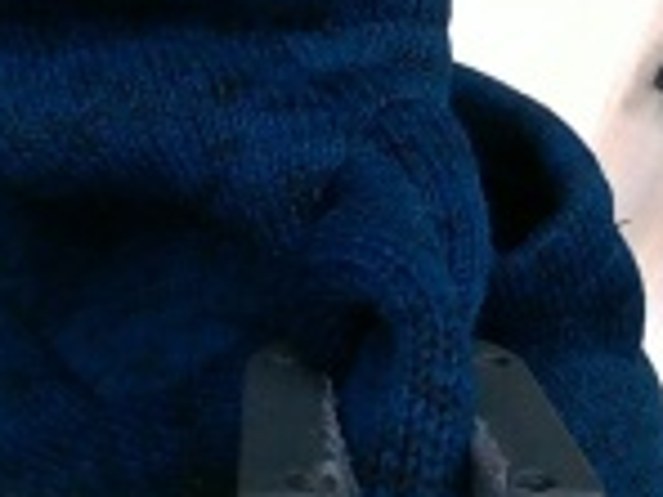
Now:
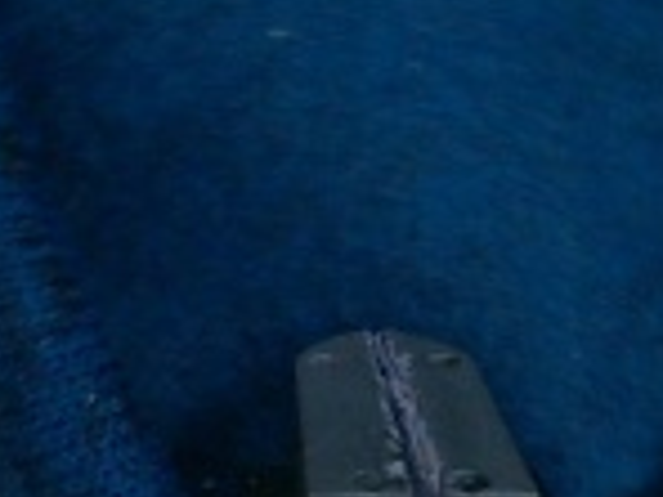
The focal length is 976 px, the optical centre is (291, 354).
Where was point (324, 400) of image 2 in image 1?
on the gripper
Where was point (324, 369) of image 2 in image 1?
on the gripper
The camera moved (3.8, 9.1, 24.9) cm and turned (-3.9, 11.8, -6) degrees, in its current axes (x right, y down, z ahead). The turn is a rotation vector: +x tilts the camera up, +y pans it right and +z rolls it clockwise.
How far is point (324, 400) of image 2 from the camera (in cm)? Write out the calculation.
Same point in image 1: it moves with the camera, so can't triangulate
Depth by eye ≈ 9.1 cm
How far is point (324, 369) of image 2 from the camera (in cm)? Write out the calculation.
Same point in image 1: it moves with the camera, so can't triangulate
Depth by eye ≈ 9.6 cm
